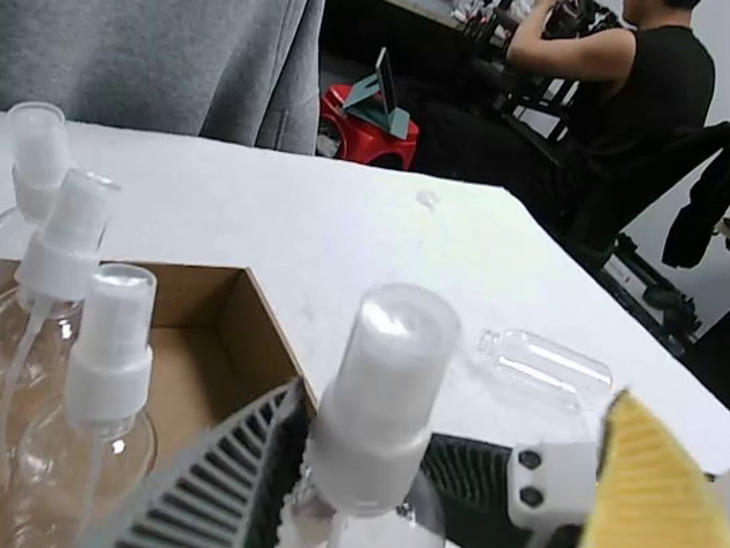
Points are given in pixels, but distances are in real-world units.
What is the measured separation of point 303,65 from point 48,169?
413mm

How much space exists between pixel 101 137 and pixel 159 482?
0.465 meters

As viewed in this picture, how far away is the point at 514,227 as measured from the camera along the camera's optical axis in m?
0.739

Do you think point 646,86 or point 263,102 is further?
point 646,86

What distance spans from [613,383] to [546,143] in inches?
45.32

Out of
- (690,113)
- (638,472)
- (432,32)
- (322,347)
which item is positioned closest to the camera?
(638,472)

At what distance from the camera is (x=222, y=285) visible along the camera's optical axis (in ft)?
1.136

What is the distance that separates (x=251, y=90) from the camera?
1.849 ft

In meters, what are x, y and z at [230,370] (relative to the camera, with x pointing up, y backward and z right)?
(-0.054, -0.344, -0.077)

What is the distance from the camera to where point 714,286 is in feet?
6.035

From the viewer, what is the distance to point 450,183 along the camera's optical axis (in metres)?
0.763

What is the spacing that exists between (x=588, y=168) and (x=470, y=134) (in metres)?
0.326

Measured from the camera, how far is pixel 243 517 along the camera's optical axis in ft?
0.292

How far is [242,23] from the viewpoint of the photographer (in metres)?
0.513

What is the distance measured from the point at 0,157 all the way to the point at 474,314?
1.266 feet

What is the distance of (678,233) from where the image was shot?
1.530m

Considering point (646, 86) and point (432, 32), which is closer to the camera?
point (646, 86)

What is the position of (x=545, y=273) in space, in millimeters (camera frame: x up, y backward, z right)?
(1, -671, 200)

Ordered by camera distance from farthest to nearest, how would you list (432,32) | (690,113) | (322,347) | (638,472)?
1. (432,32)
2. (690,113)
3. (322,347)
4. (638,472)

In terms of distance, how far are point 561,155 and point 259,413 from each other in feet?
5.094

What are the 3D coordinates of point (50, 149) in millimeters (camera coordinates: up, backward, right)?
(42, -205, -107)

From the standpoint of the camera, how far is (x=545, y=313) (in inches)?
23.51

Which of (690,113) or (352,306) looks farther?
(690,113)
